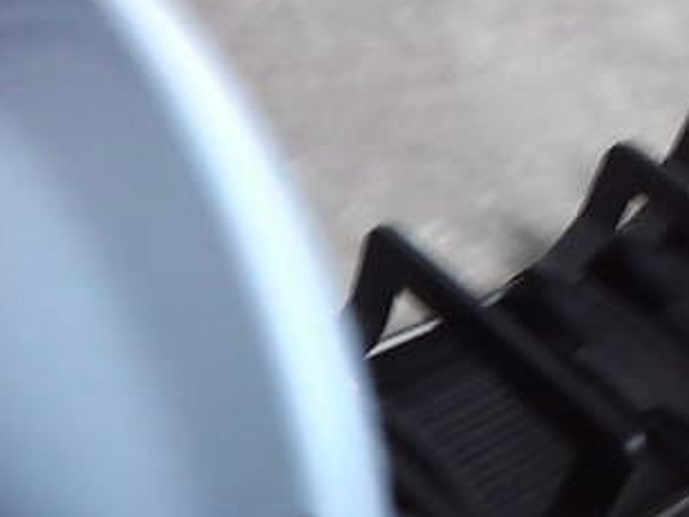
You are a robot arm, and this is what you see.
The camera sees pixel x=294, y=43 at a depth of 0.56 m.
The camera sees pixel x=457, y=133 at a depth of 0.51 m.
The camera sees pixel x=602, y=462 at a depth of 0.26 m.
